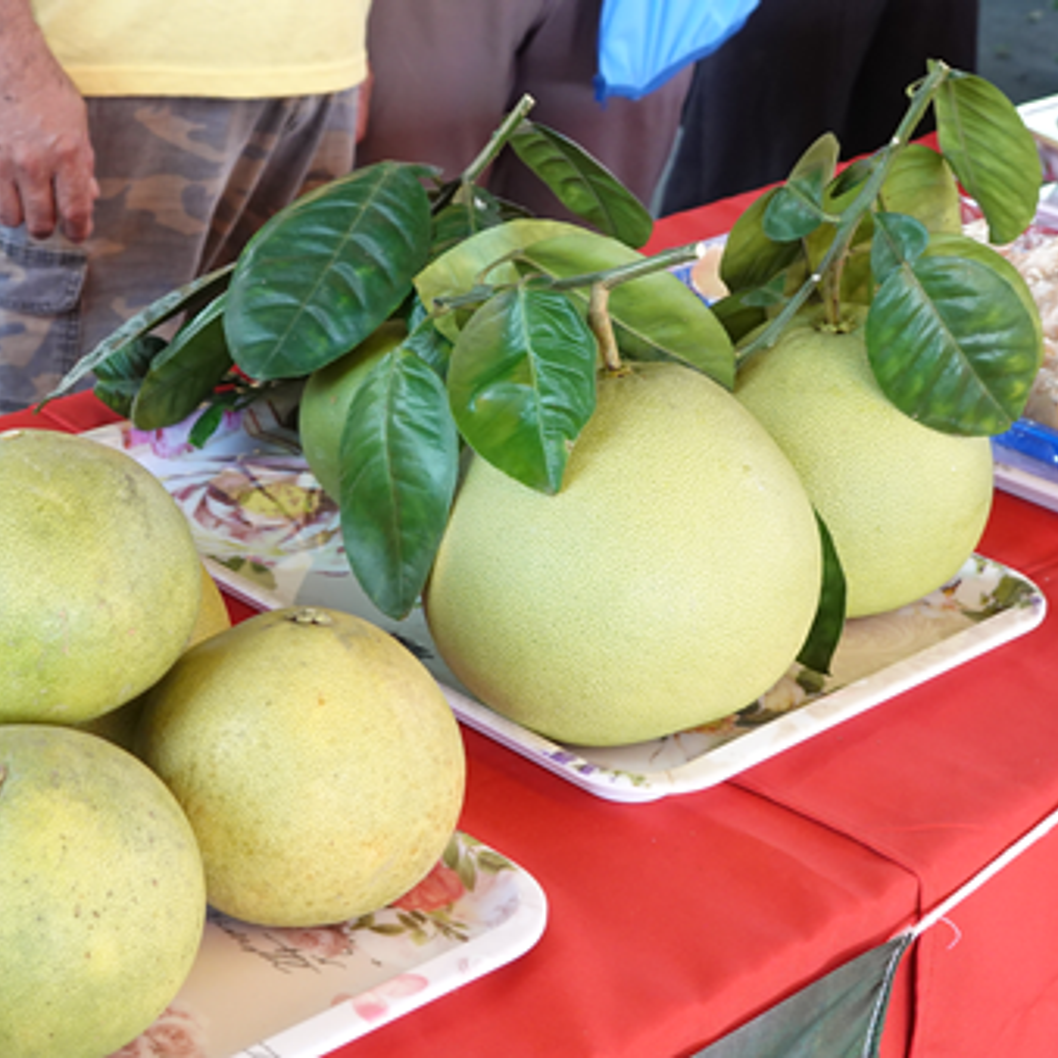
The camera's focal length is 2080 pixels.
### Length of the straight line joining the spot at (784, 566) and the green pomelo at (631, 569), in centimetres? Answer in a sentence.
The Euclidean distance from the spot at (784, 566) to the green pomelo at (631, 569) measures 6.7 cm.

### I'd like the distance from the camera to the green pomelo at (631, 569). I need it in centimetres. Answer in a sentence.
Looking through the camera, the green pomelo at (631, 569) is about 80.6 cm away.

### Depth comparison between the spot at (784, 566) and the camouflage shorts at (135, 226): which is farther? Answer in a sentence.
Measured from the camera, the farther of the spot at (784, 566) and the camouflage shorts at (135, 226) is the camouflage shorts at (135, 226).

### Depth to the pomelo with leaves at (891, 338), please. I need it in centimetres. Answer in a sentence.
Seen from the camera, the pomelo with leaves at (891, 338) lies at a depth of 88.9 cm.

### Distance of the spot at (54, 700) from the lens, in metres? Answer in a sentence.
From where the picture was taken, the spot at (54, 700) is about 0.730 m away.

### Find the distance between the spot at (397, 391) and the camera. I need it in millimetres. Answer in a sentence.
In camera coordinates, the spot at (397, 391) has a depth of 867 mm.

